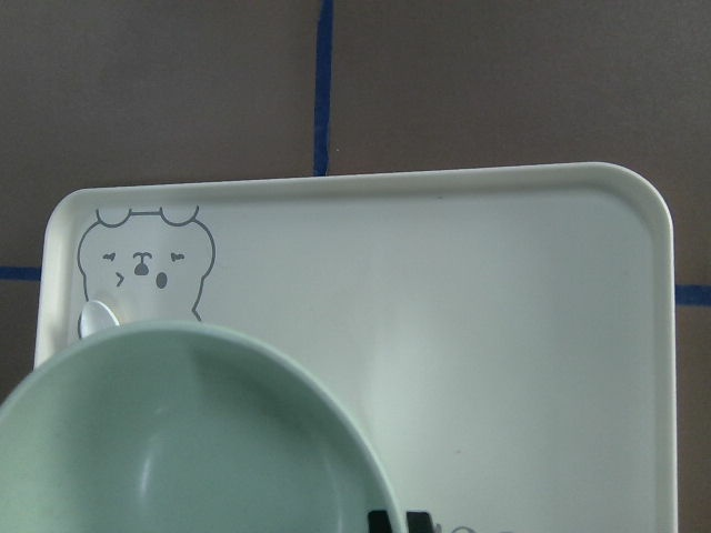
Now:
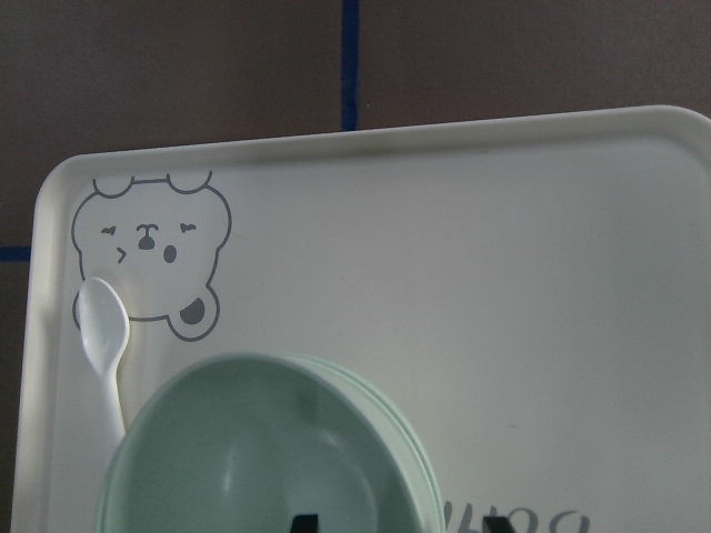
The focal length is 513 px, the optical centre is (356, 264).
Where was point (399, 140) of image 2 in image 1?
[363, 184]
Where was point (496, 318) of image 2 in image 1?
[444, 351]
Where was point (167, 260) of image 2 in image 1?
[158, 286]
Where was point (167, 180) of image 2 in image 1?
[160, 213]
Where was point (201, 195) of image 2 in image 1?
[189, 228]
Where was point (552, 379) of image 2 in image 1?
[492, 409]
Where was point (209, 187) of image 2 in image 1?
[196, 220]
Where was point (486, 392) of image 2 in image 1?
[433, 419]
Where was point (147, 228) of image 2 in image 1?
[142, 256]
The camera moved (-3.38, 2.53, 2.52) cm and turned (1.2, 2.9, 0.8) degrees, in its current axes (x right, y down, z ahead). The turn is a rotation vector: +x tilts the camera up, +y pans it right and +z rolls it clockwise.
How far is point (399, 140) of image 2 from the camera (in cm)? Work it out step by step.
Match in image 1: (363, 184)
Lens distortion: small
Corrected for the turn = (363, 184) rotated by (-1.2, -2.9, -0.8) degrees = (336, 195)
Parallax in x = 336 - 399 = -63 px
Pixels from centre = 336 - 356 = -20 px
Depth = (focal length * move right - pixels from centre * move ahead) / parallax = (513 * (-3.38) - (-20) * 2.52) / (-63) = (-1733.94 - (-50.4)) / (-63) = -1683.54 / (-63) = 26.7 cm
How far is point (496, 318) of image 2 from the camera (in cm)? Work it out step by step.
Match in image 1: (444, 351)
Lens distortion: small
Corrected for the turn = (444, 351) rotated by (-1.2, -2.9, -0.8) degrees = (419, 360)
Parallax in x = 419 - 496 = -77 px
Pixels from centre = 419 - 356 = 63 px
Depth = (focal length * move right - pixels from centre * move ahead) / parallax = (513 * (-3.38) - 63 * 2.52) / (-77) = (-1733.94 - 158.76) / (-77) = -1892.7 / (-77) = 24.6 cm
